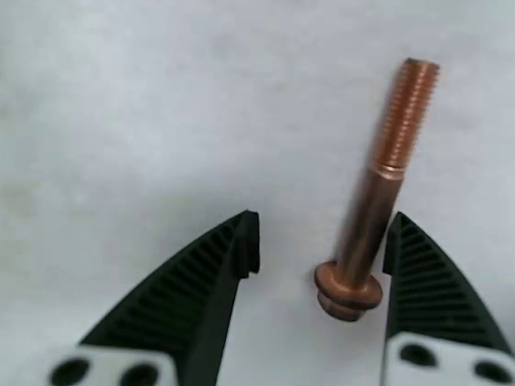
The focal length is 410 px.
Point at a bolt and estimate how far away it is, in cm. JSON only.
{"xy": [375, 195], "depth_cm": 12.5}
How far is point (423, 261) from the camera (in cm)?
10.1
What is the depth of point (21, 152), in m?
0.127
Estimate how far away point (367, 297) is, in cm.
13.5
